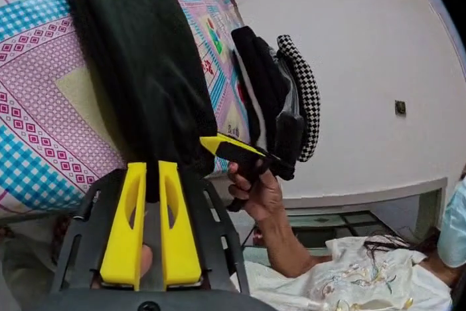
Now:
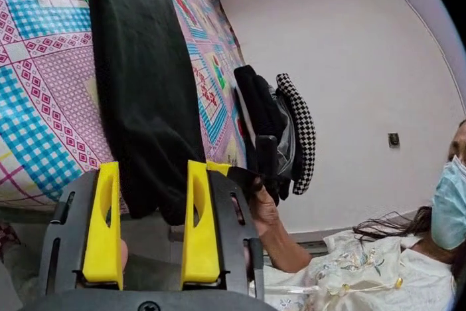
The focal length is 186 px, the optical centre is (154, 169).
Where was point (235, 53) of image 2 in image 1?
[232, 13]
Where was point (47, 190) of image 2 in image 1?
[35, 205]
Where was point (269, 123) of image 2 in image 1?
[271, 88]
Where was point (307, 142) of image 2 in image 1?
[311, 108]
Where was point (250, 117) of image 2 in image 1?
[251, 81]
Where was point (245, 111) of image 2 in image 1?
[245, 75]
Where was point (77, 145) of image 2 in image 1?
[58, 154]
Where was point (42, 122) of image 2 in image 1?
[17, 139]
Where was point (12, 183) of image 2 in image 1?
[0, 207]
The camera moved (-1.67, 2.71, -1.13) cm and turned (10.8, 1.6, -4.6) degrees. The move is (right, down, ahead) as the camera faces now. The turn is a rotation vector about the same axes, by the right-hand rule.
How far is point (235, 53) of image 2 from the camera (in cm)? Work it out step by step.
Same point in image 1: (232, 13)
Lens distortion: too large to triangulate
Depth by eye ~ 120.8 cm
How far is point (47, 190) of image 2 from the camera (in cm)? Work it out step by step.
Same point in image 1: (35, 205)
Lens distortion: too large to triangulate
Depth by eye ~ 12.6 cm
